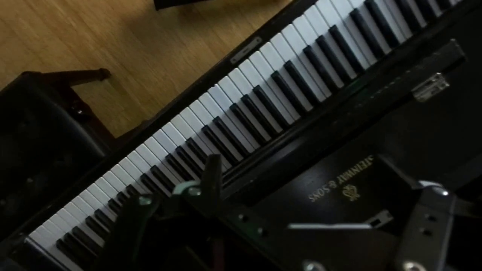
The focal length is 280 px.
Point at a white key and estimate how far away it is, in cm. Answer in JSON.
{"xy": [251, 72], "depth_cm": 49.9}
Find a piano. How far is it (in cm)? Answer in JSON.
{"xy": [257, 113], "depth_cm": 51.9}
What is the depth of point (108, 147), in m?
0.881
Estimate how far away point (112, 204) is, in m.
0.581
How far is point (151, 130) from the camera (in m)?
0.544
